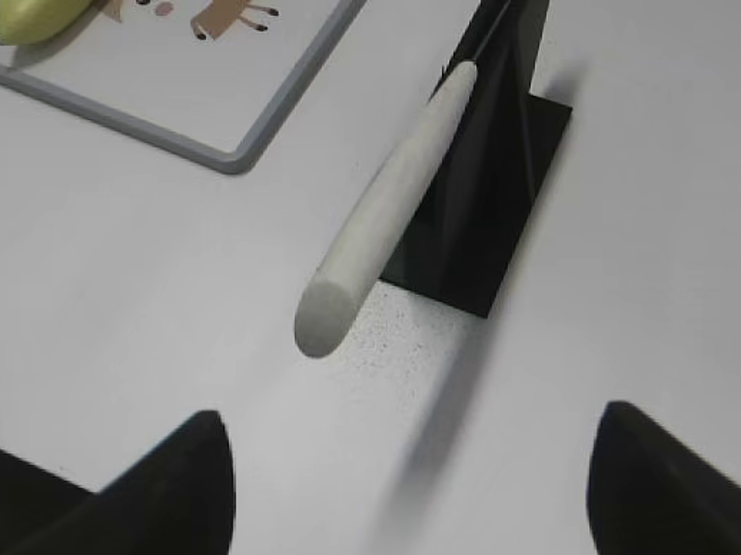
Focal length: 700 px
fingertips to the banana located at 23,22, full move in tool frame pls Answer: 8.9 inches to the left, 2.3 inches up and 14.3 inches forward
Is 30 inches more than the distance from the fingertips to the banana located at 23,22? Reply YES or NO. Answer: YES
